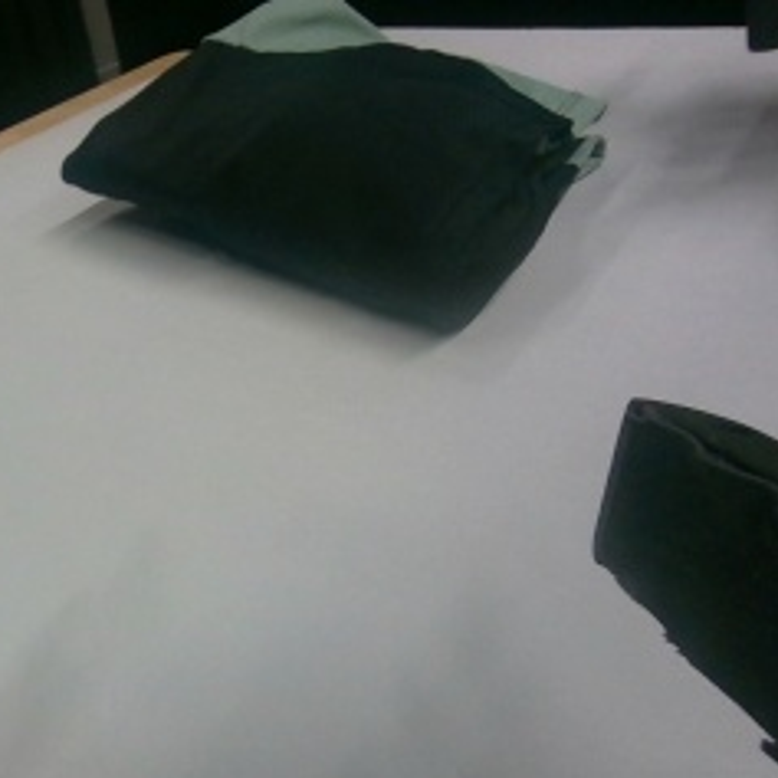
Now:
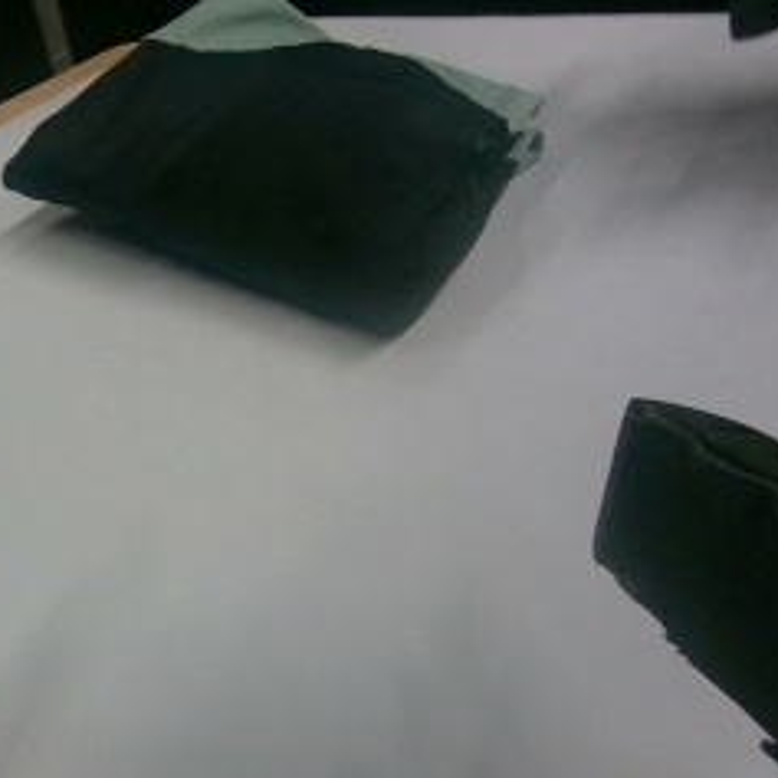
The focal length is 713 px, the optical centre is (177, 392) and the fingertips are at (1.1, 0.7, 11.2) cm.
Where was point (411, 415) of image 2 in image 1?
[467, 410]
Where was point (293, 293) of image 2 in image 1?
[349, 289]
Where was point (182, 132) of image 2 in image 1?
[242, 129]
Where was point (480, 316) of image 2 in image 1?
[539, 316]
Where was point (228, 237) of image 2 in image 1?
[284, 233]
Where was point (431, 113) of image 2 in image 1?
[492, 113]
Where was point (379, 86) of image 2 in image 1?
[439, 87]
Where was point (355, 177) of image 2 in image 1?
[415, 174]
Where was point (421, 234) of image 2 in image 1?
[483, 231]
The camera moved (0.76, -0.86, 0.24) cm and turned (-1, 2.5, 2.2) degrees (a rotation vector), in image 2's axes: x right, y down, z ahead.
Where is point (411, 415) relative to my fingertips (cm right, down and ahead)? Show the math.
In image 1: (467, 410)
Lens distortion: small
Without the rotation = (467, 410) rotated by (1, -2.5, -2.2) degrees = (432, 387)
Shift in y = 387 - 415 = -28 px
Pixels from centre = 387 - 392 = -5 px
Depth = (focal length * move down - pixels from centre * move ahead) / shift = (713 * (-0.86) - (-5) * 0.24) / (-28) = (-613.18 - (-1.2)) / (-28) = -611.98 / (-28) = 21.9 cm
Right of the camera = (x - centre x) * depth / focal length = (411 - 177) * 21.9 / 713 = 7.2 cm
Down from the camera = (y - centre y) * depth / focal length = (415 - 392) * 21.9 / 713 = 0.7 cm
From the fingertips = (right, down, depth) - fingertips = (7.2, 0.7, 21.9) - (1.1, 0.7, 11.2) = (6.1, 0.0, 10.7) cm
Would closing now pinch that exact spot? no
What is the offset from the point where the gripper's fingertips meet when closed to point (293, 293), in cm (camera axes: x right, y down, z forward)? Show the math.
In image 1: (349, 289)
Lens distortion: small
Without the rotation = (349, 289) rotated by (1, -2.5, -2.2) degrees = (313, 271)
Shift in y = 271 - 293 = -22 px
Pixels from centre = 271 - 392 = -121 px
Depth = (focal length * move down - pixels from centre * move ahead) / shift = (713 * (-0.86) - (-121) * 0.24) / (-22) = (-613.18 - (-29.04)) / (-22) = -584.14 / (-22) = 26.6 cm
Right of the camera = (x - centre x) * depth / focal length = (293 - 177) * 26.6 / 713 = 4.3 cm
Down from the camera = (y - centre y) * depth / focal length = (293 - 392) * 26.6 / 713 = -3.7 cm
From the fingertips = (right, down, depth) - fingertips = (4.3, -3.7, 26.6) - (1.1, 0.7, 11.2) = (3.2, -4.4, 15.4) cm
Would closing now pinch that exact spot? no
